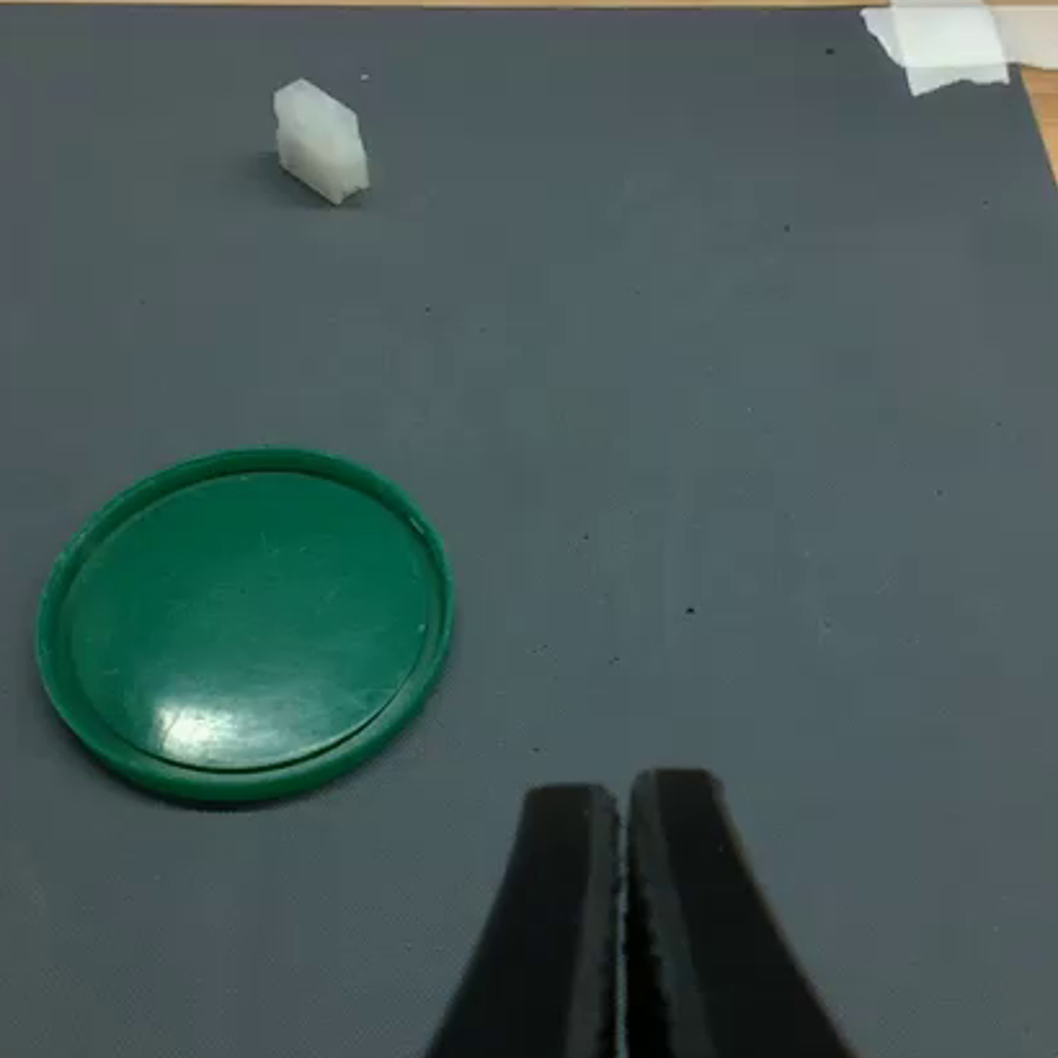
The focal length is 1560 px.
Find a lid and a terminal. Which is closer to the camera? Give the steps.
Lid: pixel (243, 620), depth ≈ 32.9 cm
Terminal: pixel (318, 140), depth ≈ 41.6 cm
Compare the depths: 32.9 < 41.6
Closer to the camera: lid
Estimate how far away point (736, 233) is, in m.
0.41
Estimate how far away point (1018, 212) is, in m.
0.41
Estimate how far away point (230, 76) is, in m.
0.45
